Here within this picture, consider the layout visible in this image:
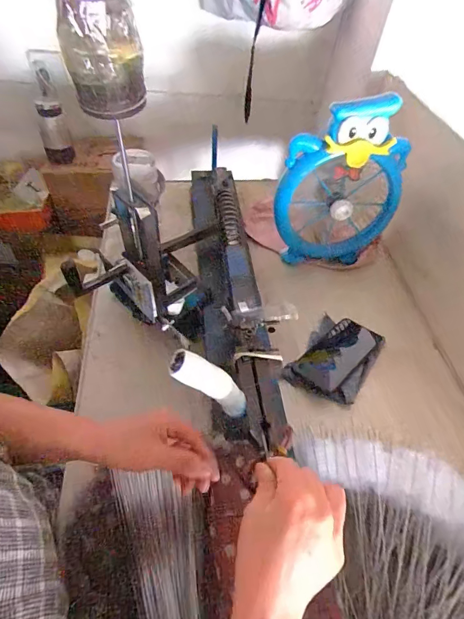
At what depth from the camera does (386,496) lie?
40.3 centimetres

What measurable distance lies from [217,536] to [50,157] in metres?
1.166

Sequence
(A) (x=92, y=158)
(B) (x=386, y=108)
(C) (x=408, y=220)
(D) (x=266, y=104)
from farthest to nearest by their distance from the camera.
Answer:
(D) (x=266, y=104) → (A) (x=92, y=158) → (C) (x=408, y=220) → (B) (x=386, y=108)

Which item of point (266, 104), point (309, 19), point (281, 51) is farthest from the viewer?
point (266, 104)

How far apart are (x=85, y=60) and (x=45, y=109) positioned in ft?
2.914

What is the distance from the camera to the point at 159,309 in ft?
1.782

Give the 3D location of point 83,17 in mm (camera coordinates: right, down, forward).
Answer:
(-105, -206, 259)

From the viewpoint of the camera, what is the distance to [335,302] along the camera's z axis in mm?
765

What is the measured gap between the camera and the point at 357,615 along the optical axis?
14.96 inches

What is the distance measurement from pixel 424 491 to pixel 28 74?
1.426 m

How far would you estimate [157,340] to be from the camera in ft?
2.129

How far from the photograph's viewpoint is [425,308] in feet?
2.262

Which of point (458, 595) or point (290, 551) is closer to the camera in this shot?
point (290, 551)

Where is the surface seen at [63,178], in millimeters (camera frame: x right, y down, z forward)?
(-542, -421, 1178)

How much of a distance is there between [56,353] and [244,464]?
0.427 m

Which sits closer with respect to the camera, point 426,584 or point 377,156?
point 426,584

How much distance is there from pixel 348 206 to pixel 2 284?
1.201 m

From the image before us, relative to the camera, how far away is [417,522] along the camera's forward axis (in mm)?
383

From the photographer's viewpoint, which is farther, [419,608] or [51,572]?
[419,608]

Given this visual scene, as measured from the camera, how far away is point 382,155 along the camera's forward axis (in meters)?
0.613

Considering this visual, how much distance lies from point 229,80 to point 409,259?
2.822ft

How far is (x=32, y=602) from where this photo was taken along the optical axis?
0.257m

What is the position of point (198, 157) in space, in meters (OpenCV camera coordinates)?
(-0.115, -0.525, 1.268)
